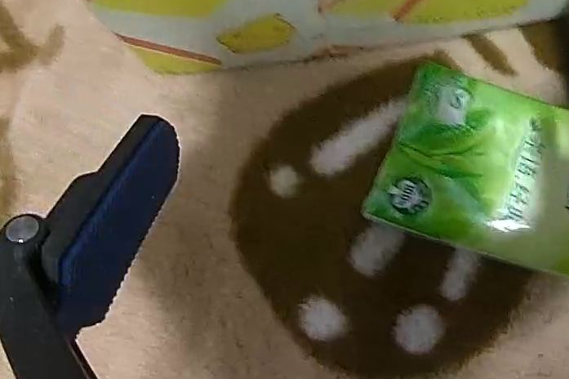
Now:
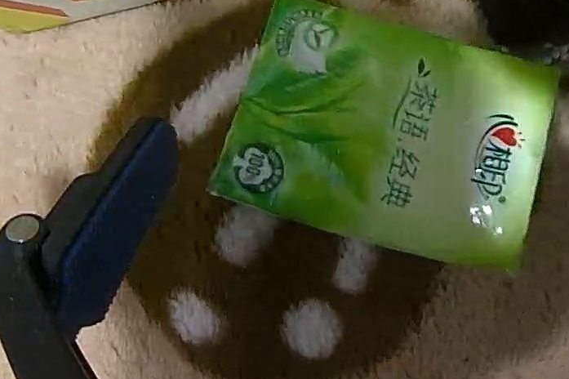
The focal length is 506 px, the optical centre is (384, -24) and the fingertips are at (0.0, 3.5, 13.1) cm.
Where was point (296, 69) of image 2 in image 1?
[442, 122]
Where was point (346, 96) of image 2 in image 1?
[479, 143]
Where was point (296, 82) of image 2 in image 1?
[442, 132]
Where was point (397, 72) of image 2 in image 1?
[516, 126]
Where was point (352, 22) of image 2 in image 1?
[481, 88]
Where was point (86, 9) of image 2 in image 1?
[240, 60]
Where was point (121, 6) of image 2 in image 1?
[271, 60]
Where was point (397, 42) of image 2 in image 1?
[514, 104]
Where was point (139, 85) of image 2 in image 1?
[283, 126]
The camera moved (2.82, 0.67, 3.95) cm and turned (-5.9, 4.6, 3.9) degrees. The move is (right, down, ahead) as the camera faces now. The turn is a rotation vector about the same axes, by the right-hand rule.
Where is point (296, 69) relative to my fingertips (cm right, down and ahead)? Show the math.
Same point in image 1: (442, 122)
Lens distortion: small
Corrected for the turn = (442, 122) rotated by (5.9, -4.6, -3.9) degrees = (408, 63)
Disparity in x = 408 - 296 = 112 px
Pixels from centre = 408 - 384 = 24 px
Depth = (focal length · move right - pixels from centre · move ahead) / disparity = (506 · 2.82 - 24 · 3.95) / 112 = (1426.92 - 94.8) / 112 = 1332.12 / 112 = 11.9 cm
Right of the camera = (x - centre x) · depth / focal length = (296 - 384) · 11.9 / 506 = -2.1 cm
Down from the camera = (y - centre y) · depth / focal length = (69 - (-24)) · 11.9 / 506 = 2.2 cm
From the fingertips = (right, down, depth) - fingertips = (-2.1, 2.2, 11.9) - (0.0, 3.5, 13.1) = (-2.1, -1.3, -1.2) cm
If I closed now, would that point be between the fingertips? maybe
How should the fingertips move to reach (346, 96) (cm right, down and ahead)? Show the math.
Same point in image 1: (479, 143)
Lens distortion: small
Corrected for the turn = (479, 143) rotated by (5.9, -4.6, -3.9) degrees = (444, 80)
Disparity in x = 444 - 346 = 98 px
Pixels from centre = 444 - 384 = 60 px
Depth = (focal length · move right - pixels from centre · move ahead) / disparity = (506 · 2.82 - 60 · 3.95) / 98 = (1426.92 - 237) / 98 = 1189.92 / 98 = 12.1 cm
Right of the camera = (x - centre x) · depth / focal length = (346 - 384) · 12.1 / 506 = -0.9 cm
Down from the camera = (y - centre y) · depth / focal length = (96 - (-24)) · 12.1 / 506 = 2.9 cm
From the fingertips = (right, down, depth) - fingertips = (-0.9, 2.9, 12.1) - (0.0, 3.5, 13.1) = (-0.9, -0.6, -1.0) cm
If I closed now, would that point be between the fingertips? yes
